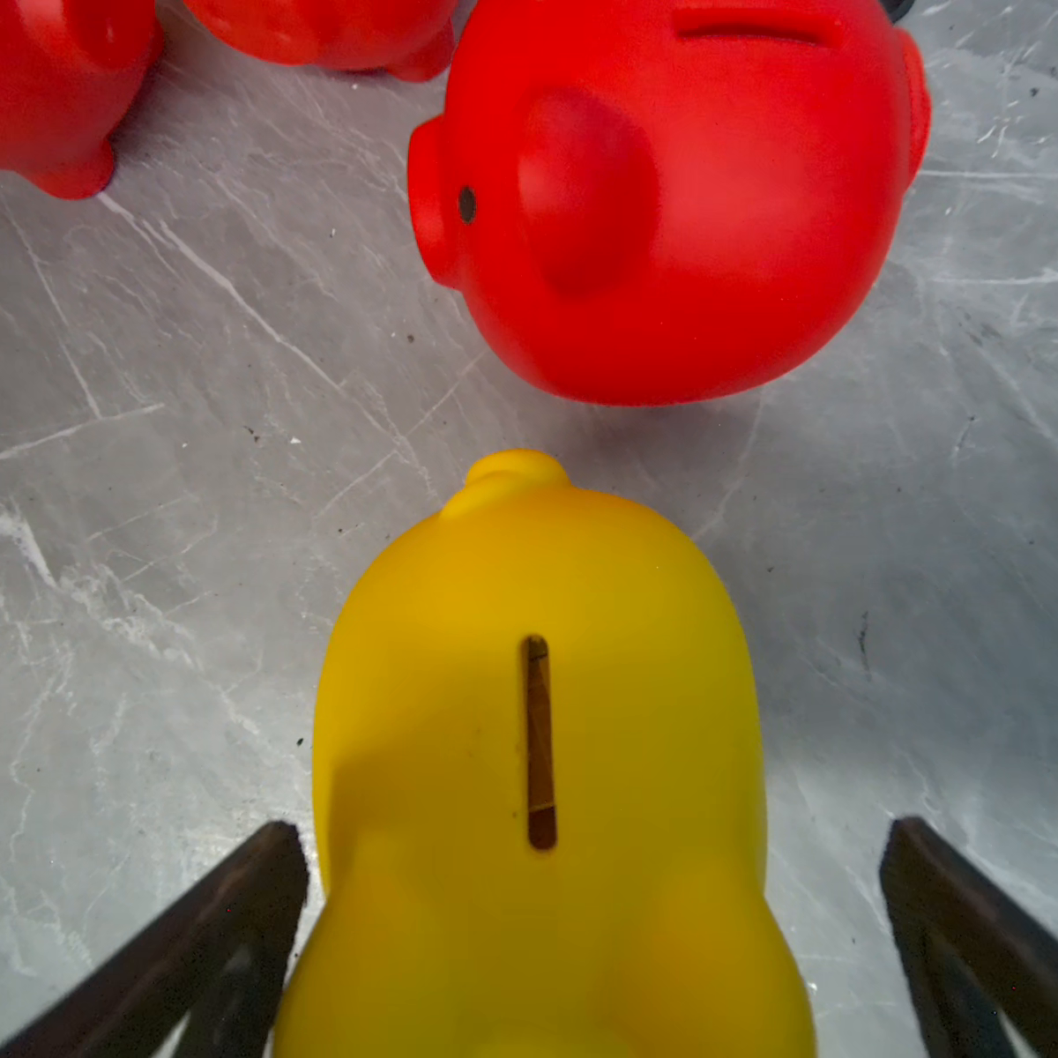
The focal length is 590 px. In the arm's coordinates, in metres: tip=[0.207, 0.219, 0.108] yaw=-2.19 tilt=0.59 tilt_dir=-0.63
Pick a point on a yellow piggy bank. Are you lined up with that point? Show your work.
Yellow piggy bank: at (536, 698)
Going straight down, the gripper lands at: (599, 855)
Gap right in the image ≈ -0.010 m
Gap up in the image ≈ 0.023 m
Image right, in the arm's axes = (cos(yaw), sin(yaw)) = (cos(-2.19), sin(-2.19)) = (-0.580, -0.814)
Image up, in the arm's axes = (-sin(yaw), cos(yaw)) = (0.814, -0.580)
Move = gap right * image right + gap up * image up = -0.010 * (-0.580, -0.814) + 0.023 * (0.814, -0.580) = (0.025, -0.005) m
Target = tip + move = (0.207, 0.219) + (0.025, -0.005) = (0.232, 0.214) m
Length of the move = sqrt(0.025^2 + (-0.005)^2) = 0.025 m
Lined up (within 0.02 m)? 0.025 >= 0.02, so no
